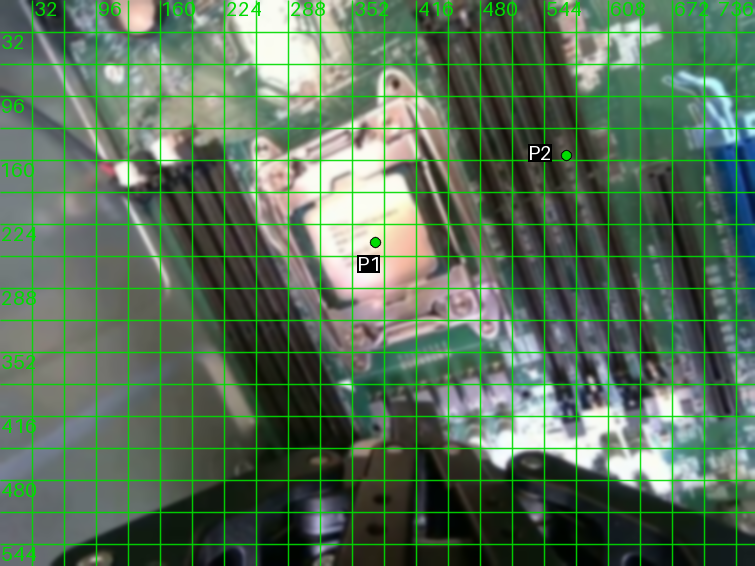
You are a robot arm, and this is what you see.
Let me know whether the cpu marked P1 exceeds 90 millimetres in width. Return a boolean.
False

